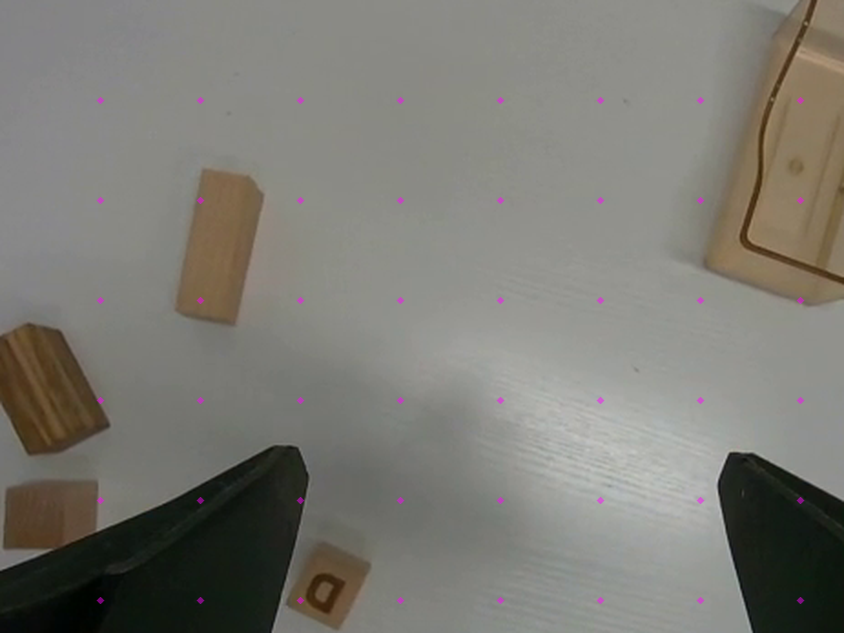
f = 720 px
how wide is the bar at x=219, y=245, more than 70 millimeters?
Nope
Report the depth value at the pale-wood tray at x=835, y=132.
420 millimeters
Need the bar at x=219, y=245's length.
76 millimeters
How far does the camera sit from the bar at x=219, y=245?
360 millimeters
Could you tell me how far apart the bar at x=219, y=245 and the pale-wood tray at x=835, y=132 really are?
352 millimeters
